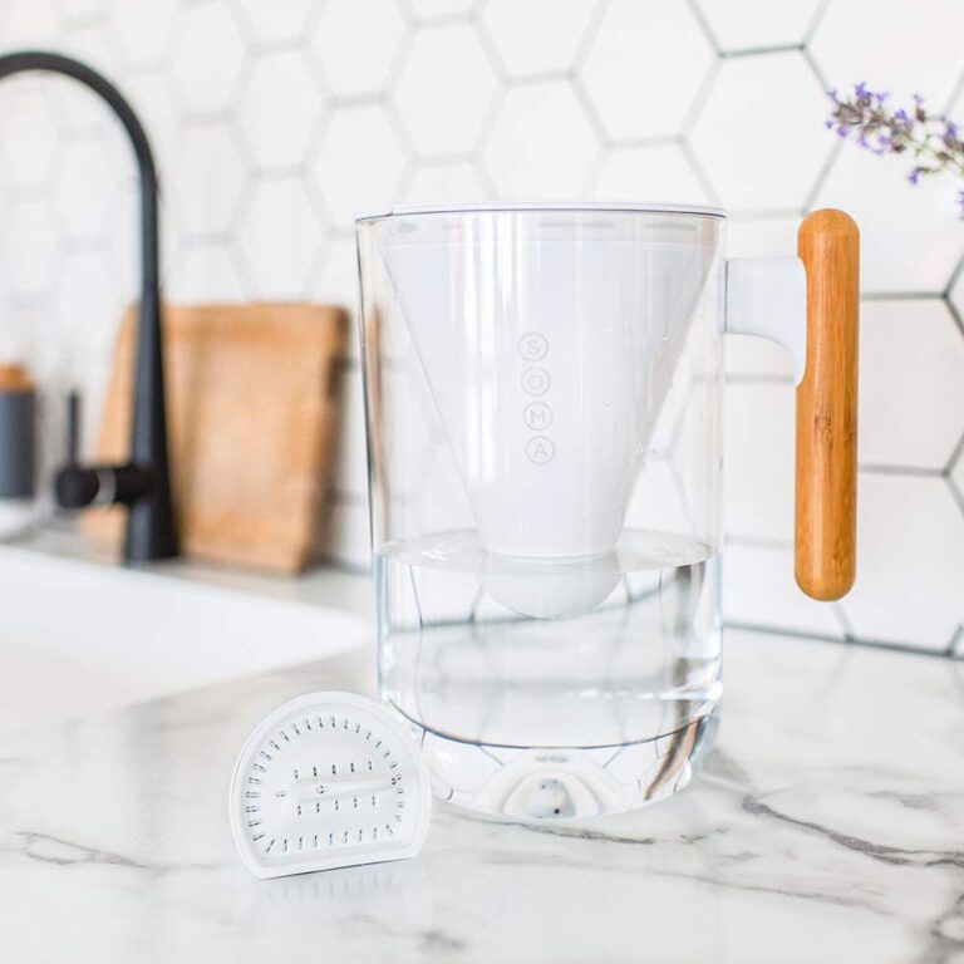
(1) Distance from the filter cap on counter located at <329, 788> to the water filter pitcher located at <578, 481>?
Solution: 168 mm
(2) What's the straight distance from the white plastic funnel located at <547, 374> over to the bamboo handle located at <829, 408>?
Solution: 130 mm
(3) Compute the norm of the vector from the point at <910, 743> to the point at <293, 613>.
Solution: 427 mm
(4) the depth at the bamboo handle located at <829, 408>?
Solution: 805 mm
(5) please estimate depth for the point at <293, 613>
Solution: 1143 mm
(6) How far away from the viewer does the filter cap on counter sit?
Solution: 730 mm
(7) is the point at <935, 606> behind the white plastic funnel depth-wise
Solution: Yes
